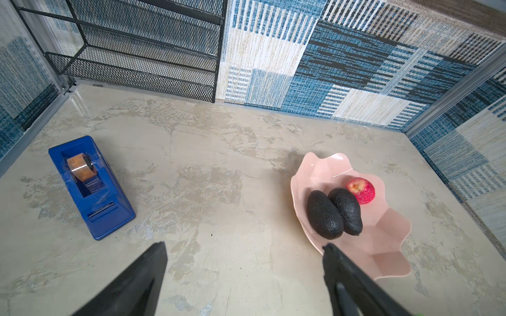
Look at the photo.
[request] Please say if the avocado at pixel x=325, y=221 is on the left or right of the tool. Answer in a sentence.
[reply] To reach the avocado at pixel x=325, y=221, the hand has to go right.
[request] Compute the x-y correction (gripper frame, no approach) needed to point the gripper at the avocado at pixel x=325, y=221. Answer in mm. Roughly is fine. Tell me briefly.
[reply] You'd move 150mm right and 167mm down.
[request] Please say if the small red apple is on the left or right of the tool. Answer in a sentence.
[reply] To reach the small red apple, the hand has to go right.
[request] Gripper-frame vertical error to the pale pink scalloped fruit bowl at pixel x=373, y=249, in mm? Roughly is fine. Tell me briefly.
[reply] You'd move 233mm down.
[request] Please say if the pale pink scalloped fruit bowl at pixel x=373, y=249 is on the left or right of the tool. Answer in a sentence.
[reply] To reach the pale pink scalloped fruit bowl, the hand has to go right.
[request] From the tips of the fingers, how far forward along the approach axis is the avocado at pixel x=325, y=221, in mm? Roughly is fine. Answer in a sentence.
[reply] In the pointing direction, the distance still to close between the jaws and the avocado at pixel x=325, y=221 is 179mm.
